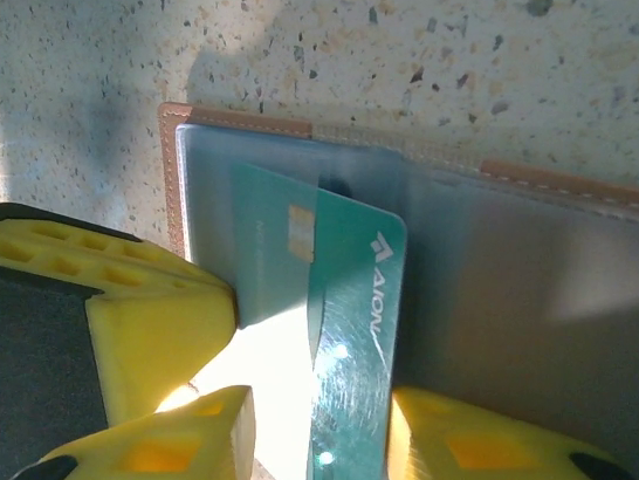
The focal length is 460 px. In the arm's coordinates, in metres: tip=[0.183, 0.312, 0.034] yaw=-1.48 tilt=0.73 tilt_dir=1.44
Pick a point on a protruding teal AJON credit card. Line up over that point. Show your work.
Protruding teal AJON credit card: at (345, 292)
Going straight down, the gripper lands at: (348, 385)
Gap right in the picture ≈ -0.001 m
Gap up in the picture ≈ 0.021 m
Picture right, in the arm's axes = (cos(yaw), sin(yaw)) = (cos(-1.48), sin(-1.48)) = (0.091, -0.996)
Picture up, in the arm's axes = (-sin(yaw), cos(yaw)) = (0.996, 0.091)
Move = gap right × picture right + gap up × picture up = -0.001 × (0.091, -0.996) + 0.021 × (0.996, 0.091) = (0.021, 0.003) m
Target = tip + move = (0.183, 0.312) + (0.021, 0.003) = (0.204, 0.315) m
Distance to move = √(0.021² + 0.003²) = 0.021 m
Lined up before moving (within 0.02 m)? 0.021 ≥ 0.02, so no
